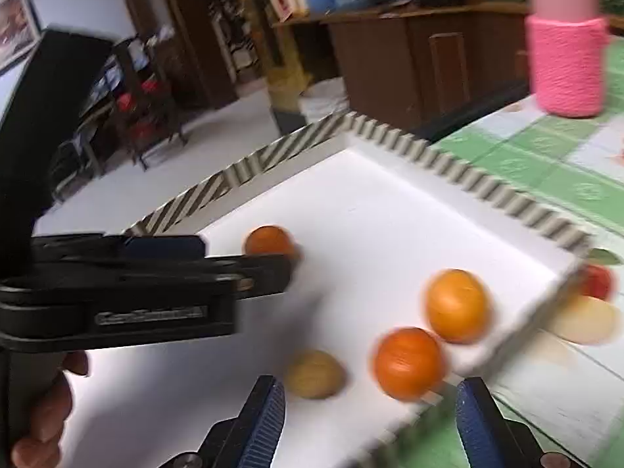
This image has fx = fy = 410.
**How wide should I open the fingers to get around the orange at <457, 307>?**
0.030m, roughly.

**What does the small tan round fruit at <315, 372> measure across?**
My estimate is 0.027m.

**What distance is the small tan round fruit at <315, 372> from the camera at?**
Roughly 0.172m.

